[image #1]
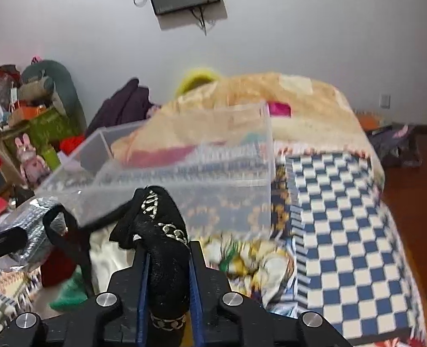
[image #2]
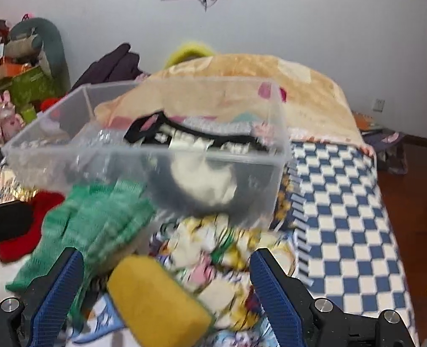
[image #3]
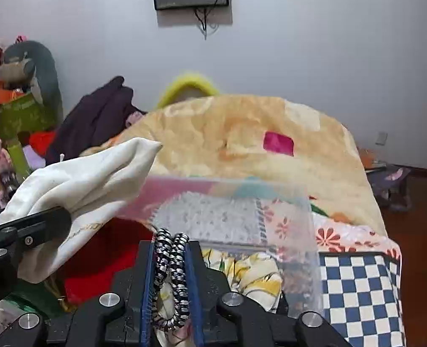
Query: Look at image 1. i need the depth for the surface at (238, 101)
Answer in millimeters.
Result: approximately 817 mm
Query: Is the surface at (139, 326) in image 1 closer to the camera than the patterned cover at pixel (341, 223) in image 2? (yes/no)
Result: yes
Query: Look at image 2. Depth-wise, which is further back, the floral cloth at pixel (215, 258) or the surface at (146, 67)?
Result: the surface at (146, 67)
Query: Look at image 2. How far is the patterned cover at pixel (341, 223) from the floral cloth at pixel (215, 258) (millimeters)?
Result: approximately 119 mm
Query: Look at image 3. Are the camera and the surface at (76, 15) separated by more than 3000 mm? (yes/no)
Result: no
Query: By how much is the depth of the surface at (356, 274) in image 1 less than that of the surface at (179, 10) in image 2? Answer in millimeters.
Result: 1146 mm
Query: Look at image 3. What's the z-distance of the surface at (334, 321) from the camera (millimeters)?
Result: approximately 176 mm
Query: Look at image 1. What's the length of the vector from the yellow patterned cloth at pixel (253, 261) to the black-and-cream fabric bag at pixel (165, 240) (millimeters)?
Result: approximately 118 mm
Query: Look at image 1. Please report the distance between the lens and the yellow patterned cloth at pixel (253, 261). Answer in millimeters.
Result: approximately 203 mm
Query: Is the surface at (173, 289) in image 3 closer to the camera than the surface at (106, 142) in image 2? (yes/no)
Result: yes
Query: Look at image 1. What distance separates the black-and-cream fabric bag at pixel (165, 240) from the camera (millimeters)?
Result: approximately 107 mm
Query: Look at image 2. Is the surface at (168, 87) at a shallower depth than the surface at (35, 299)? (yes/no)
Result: no
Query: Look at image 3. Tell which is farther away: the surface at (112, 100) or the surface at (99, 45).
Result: the surface at (99, 45)
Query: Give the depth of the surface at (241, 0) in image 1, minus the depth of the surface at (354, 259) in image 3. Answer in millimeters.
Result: 1064 mm
